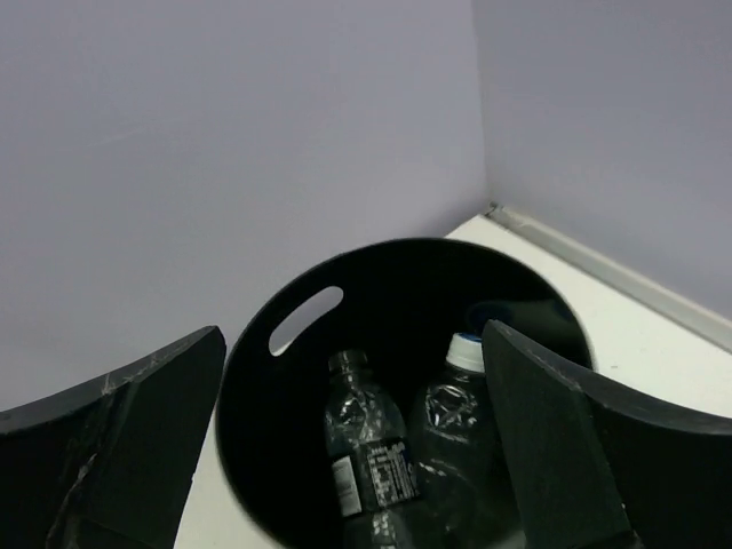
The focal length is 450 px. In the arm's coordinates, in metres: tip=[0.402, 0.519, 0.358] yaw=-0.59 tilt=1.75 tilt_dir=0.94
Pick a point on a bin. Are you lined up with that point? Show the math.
Bin: pixel (410, 291)
Spot straight below the gripper: (425, 533)
Error right in the image ≈ 0.012 m (as if seen from straight overhead; perspective puts the point's pixel left of the landing spot)
Error up in the image ≈ 0.136 m
Image right, in the arm's axes = (cos(yaw), sin(yaw)) = (cos(-0.59), sin(-0.59)) = (0.831, -0.556)
Image up, in the arm's axes = (-sin(yaw), cos(yaw)) = (0.556, 0.831)
Move = error right × image right + error up × image up = 0.012 × (0.831, -0.556) + 0.136 × (0.556, 0.831) = (0.086, 0.106) m
New position = tip + move = (0.402, 0.519) + (0.086, 0.106) = (0.488, 0.625) m
Distance to move = √(0.086² + 0.106²) = 0.136 m
Lined up (within 0.02 m)? 0.136 ≥ 0.02, so no
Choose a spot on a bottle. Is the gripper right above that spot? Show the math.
Bottle: pixel (382, 506)
Spot straight below the gripper: (425, 533)
Error right in the image ≈ -0.021 m
Error up in the image ≈ 0.011 m
Image right, in the arm's axes = (cos(yaw), sin(yaw)) = (cos(-0.59), sin(-0.59)) = (0.831, -0.556)
Image up, in the arm's axes = (-sin(yaw), cos(yaw)) = (0.556, 0.831)
Move = error right × image right + error up × image up = -0.021 × (0.831, -0.556) + 0.011 × (0.556, 0.831) = (-0.011, 0.021) m
New position = tip + move = (0.402, 0.519) + (-0.011, 0.021) = (0.391, 0.540) m
Distance to move = √((-0.011)² + 0.021²) = 0.024 m
Lined up (within 0.02 m)? 0.024 ≥ 0.02, so no
